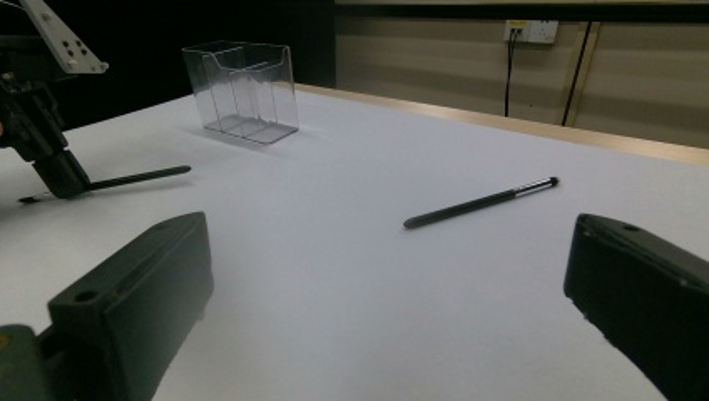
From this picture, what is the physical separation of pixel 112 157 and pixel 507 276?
0.433 metres

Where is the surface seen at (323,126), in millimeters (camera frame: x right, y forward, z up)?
(-39, 470, 96)

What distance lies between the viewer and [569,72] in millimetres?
1291

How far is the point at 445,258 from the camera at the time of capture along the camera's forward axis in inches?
9.74

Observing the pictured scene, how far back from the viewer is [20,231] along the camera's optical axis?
302 millimetres

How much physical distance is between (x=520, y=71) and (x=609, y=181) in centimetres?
121.8

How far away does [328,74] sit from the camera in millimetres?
1447

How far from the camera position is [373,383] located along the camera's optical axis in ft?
0.573

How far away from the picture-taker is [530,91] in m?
1.383

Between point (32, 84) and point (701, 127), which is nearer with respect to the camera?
point (32, 84)

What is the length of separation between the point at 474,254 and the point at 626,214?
13.3 centimetres

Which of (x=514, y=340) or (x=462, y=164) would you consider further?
(x=462, y=164)

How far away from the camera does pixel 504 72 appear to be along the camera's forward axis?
1.399m

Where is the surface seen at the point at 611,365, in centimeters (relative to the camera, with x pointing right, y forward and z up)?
(12.5, 17.4, -8.0)

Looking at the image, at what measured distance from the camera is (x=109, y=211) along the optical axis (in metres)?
0.320

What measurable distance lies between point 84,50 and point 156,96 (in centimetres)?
64.2

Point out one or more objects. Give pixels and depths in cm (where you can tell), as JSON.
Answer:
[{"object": "clear plastic organizer", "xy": [243, 91]}, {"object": "brush", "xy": [137, 177], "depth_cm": 35.1}]

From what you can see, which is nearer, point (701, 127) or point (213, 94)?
point (213, 94)
